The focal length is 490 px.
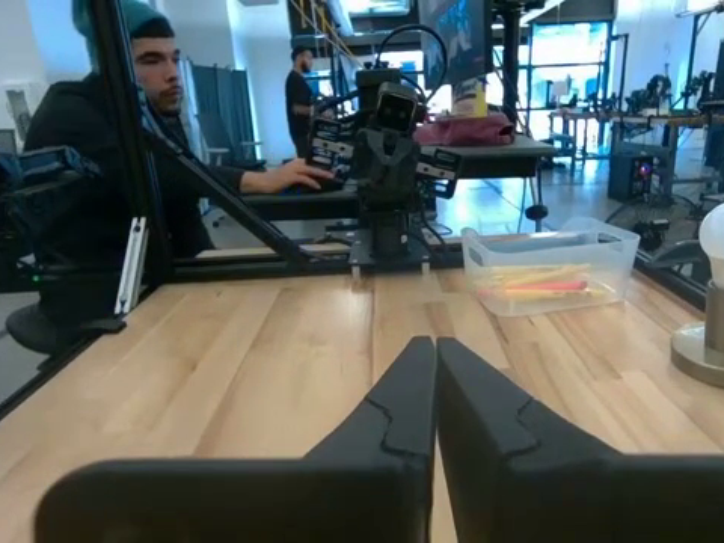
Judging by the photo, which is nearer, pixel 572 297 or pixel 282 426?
pixel 282 426

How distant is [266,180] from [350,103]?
499mm

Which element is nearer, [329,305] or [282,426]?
[282,426]

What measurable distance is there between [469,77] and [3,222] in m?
1.023

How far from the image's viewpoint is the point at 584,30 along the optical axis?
13.618 feet

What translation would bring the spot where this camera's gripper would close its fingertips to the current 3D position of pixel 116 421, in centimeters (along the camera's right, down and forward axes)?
(-22.8, 11.1, 32.4)

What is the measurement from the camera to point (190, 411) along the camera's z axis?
1.436 feet

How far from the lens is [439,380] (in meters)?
0.084

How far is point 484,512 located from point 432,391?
19mm

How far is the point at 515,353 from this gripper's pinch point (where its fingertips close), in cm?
41.3

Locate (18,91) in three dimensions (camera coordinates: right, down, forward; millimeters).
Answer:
(-2804, -1479, 4138)

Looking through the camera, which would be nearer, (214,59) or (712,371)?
(712,371)

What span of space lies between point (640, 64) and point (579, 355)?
4.621 m

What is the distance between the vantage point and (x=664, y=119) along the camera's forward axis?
3696 mm

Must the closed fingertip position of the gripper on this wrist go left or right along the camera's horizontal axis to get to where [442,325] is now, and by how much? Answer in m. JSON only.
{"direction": "right", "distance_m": 0.078}

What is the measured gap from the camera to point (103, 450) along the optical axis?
39.5cm

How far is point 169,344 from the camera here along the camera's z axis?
0.571m

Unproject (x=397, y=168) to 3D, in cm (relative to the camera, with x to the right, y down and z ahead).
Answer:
(4.3, -12.1, 57.3)

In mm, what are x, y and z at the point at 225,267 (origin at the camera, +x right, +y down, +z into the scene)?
(-212, -6, 779)

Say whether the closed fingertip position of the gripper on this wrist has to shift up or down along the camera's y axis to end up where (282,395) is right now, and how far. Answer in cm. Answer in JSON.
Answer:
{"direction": "down", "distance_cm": 9.4}

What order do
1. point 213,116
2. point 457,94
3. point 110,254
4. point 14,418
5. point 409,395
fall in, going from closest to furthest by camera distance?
point 409,395 → point 14,418 → point 110,254 → point 457,94 → point 213,116

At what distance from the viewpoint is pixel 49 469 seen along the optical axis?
1.245 ft

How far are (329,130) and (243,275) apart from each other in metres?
0.287

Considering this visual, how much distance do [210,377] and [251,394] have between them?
6.0cm

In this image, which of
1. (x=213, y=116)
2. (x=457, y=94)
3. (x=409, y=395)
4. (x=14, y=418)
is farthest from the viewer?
(x=213, y=116)

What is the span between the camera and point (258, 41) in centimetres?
450.1

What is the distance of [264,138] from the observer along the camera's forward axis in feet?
15.567
